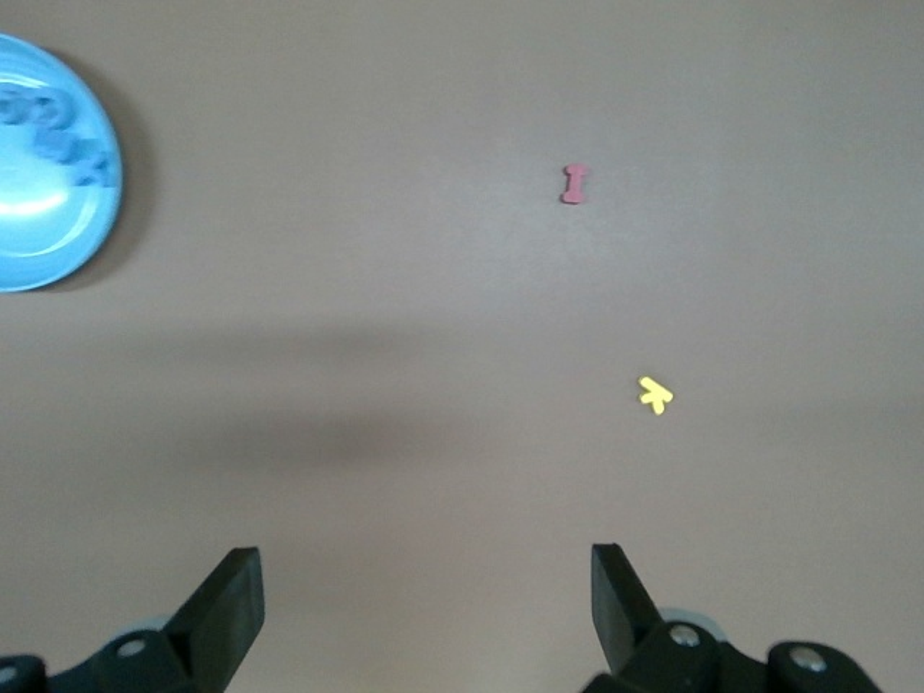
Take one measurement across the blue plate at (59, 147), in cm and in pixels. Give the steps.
True span ~ 17.1 cm
Edges: (61, 62), (61, 277)
Span in the image = 277 - 62 = 215 px
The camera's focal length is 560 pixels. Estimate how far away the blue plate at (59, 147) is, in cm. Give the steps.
Depth = focal length * true span / span in the image = 560 * 17.1 / 215 = 44.5 cm
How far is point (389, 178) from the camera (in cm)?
47.4
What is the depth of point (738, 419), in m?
0.516
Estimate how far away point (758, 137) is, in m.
0.483
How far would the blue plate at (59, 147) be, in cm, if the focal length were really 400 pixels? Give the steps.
Depth = focal length * true span / span in the image = 400 * 17.1 / 215 = 31.8 cm
